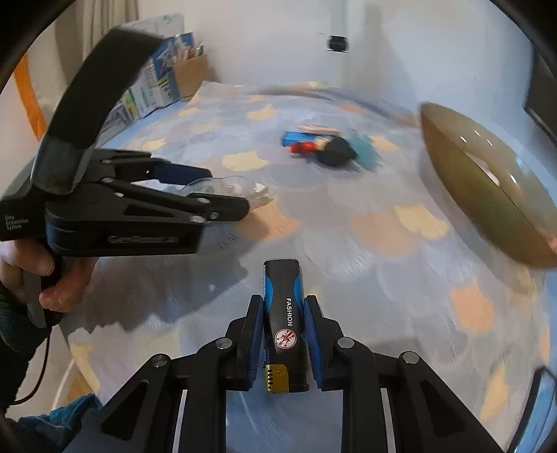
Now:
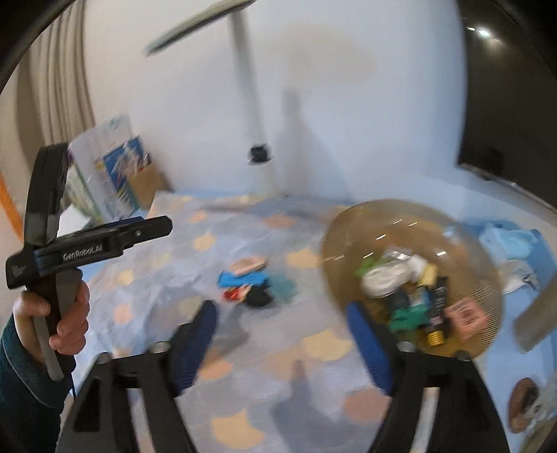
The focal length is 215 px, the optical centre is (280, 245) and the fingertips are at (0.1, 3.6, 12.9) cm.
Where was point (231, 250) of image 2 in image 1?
[297, 119]
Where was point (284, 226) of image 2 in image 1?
[358, 112]
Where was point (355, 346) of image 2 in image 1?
[452, 231]
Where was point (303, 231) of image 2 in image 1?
[378, 122]
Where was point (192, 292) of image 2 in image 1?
[244, 149]
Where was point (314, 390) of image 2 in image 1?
[417, 270]
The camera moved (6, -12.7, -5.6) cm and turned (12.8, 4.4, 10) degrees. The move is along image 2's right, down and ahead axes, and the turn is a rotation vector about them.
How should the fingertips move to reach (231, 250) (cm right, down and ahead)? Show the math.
In image 1: (297, 119)
Lens distortion: too large to triangulate
Depth by eye ≈ 36.4 cm
Right of the camera = (x - centre x) * depth / focal length = (231 - 280) * 36.4 / 215 = -8.3 cm
Down from the camera = (y - centre y) * depth / focal length = (250 - 245) * 36.4 / 215 = 0.8 cm
From the fingertips = (right, down, depth) - fingertips = (-8.3, 0.8, 36.4) - (0.1, 3.6, 12.9) = (-8.4, -2.8, 23.5) cm
Between the fingers? no
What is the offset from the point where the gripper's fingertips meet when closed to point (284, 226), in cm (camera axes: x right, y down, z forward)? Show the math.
In image 1: (358, 112)
Lens distortion: too large to triangulate
Depth by eye ≈ 38.4 cm
Right of the camera = (x - centre x) * depth / focal length = (284 - 280) * 38.4 / 215 = 0.7 cm
Down from the camera = (y - centre y) * depth / focal length = (226 - 245) * 38.4 / 215 = -3.4 cm
From the fingertips = (right, down, depth) - fingertips = (0.7, -3.4, 38.4) - (0.1, 3.6, 12.9) = (0.6, -7.0, 25.5) cm
Between the fingers? no
